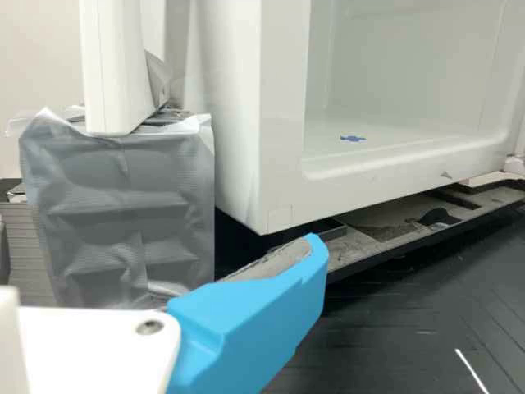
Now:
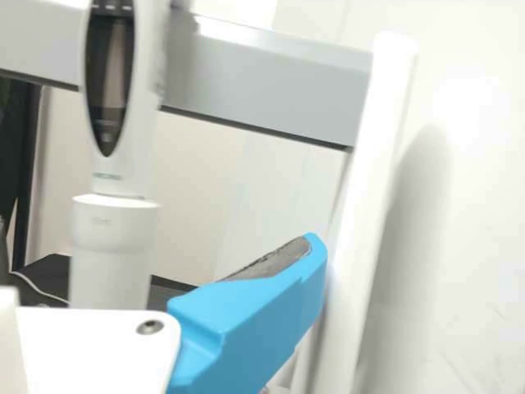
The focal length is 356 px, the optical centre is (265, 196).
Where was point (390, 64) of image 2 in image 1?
out of view
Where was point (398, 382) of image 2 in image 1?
out of view
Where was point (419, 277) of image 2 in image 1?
out of view
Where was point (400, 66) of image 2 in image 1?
out of view
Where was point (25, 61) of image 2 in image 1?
out of view
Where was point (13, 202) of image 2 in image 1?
out of view
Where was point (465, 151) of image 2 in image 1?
out of view
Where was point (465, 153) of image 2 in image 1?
out of view
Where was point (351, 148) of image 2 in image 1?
out of view
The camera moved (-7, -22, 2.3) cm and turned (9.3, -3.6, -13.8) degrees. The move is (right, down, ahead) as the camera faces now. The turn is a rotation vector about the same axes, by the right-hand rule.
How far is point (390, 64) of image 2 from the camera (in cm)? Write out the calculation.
In image 1: out of view, so can't triangulate
Estimated depth ~ 17.5 cm
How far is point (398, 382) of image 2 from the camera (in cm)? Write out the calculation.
In image 1: out of view, so can't triangulate
Estimated depth ~ 21.1 cm
